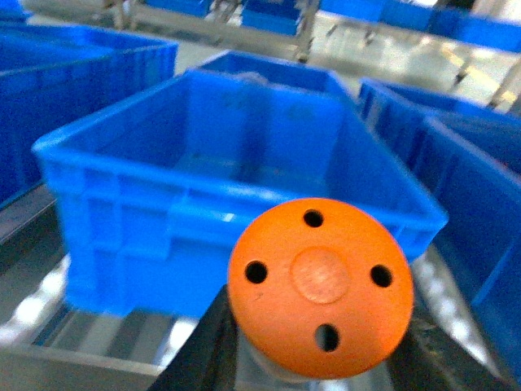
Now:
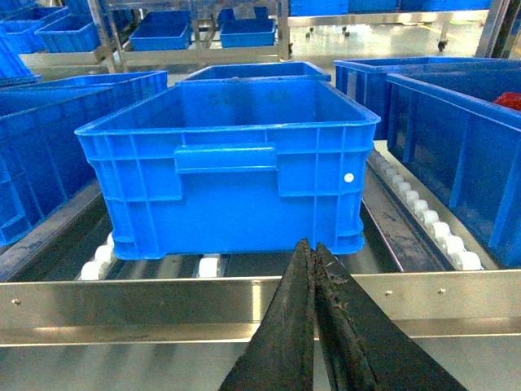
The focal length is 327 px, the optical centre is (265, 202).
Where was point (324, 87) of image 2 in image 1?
[356, 121]
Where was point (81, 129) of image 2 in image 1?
[48, 141]
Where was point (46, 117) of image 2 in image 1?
[16, 87]
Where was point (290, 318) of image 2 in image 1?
on the gripper
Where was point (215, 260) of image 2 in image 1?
[190, 328]
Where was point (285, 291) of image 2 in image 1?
on the gripper
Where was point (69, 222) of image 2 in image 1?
[20, 227]
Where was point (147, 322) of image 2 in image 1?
out of view
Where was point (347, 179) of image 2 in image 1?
hidden
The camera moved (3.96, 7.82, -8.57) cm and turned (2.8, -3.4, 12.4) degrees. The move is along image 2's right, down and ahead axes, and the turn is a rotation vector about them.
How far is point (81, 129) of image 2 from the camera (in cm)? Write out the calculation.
Match in image 1: (48, 141)
Lens distortion: small
Without the rotation = (48, 141) rotated by (-2.8, 3.4, -12.4) degrees = (70, 203)
Disparity in y = 203 - 129 = 74 px
Pixels from centre = 203 - 202 = 1 px
Depth = (focal length * move down - pixels from centre * move ahead) / disparity = (327 * 7.82 - 1 * (-8.57)) / 74 = (2557.14 - (-8.57)) / 74 = 2565.71 / 74 = 34.7 cm
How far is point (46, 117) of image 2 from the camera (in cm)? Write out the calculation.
Match in image 1: (16, 87)
Lens distortion: small
Without the rotation = (16, 87) rotated by (-2.8, 3.4, -12.4) degrees = (32, 160)
Disparity in y = 160 - 117 = 43 px
Pixels from centre = 160 - 202 = -42 px
Depth = (focal length * move down - pixels from centre * move ahead) / disparity = (327 * 7.82 - (-42) * (-8.57)) / 43 = (2557.14 - 359.94) / 43 = 2197.2 / 43 = 51.1 cm
